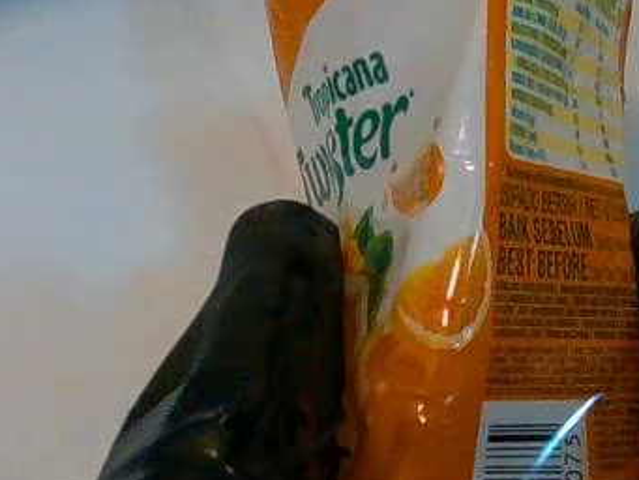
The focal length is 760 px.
1. Find the distance between the surface at [441, 323] and the camera. Report lengths in mm.
Roughly 77 mm.
2. Please compute the straight-line distance between the surface at [405, 377] and the surface at [21, 135]. Report lengths in mm.
They're about 107 mm apart.
3. distance from camera to the surface at [510, 424]? Report lengths in mm.
I'd say 73 mm.
4. Not the pixel distance, the real one: how far is the surface at [548, 314] from the surface at [512, 92]? Report lengths in mm.
roughly 23 mm
5. What distance separates the surface at [21, 135] from the camera? Report lengths in mm.
Maybe 153 mm.
6. How far is the surface at [197, 344] from me, looking through this camera? Report lengths in mm.
Roughly 76 mm.
7. Could you estimate how far the surface at [512, 92] is from the camera? Report lengths in mm.
The depth is 78 mm.
